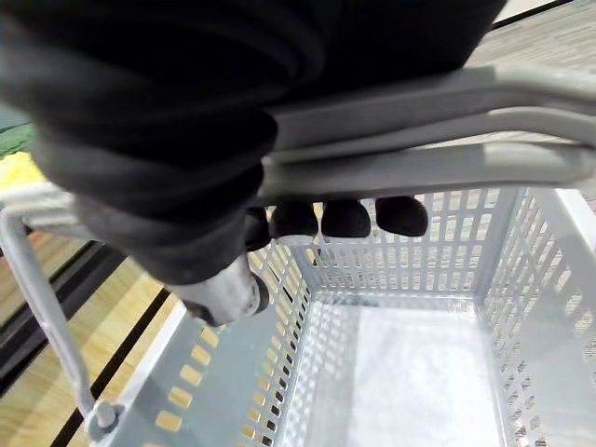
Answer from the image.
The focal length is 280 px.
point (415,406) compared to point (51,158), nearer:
point (51,158)
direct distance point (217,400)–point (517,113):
244 mm
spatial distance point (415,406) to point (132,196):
338 mm
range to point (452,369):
298 mm
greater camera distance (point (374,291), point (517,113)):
point (374,291)
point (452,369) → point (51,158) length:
363 mm
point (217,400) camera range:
217 mm
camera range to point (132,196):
51 mm
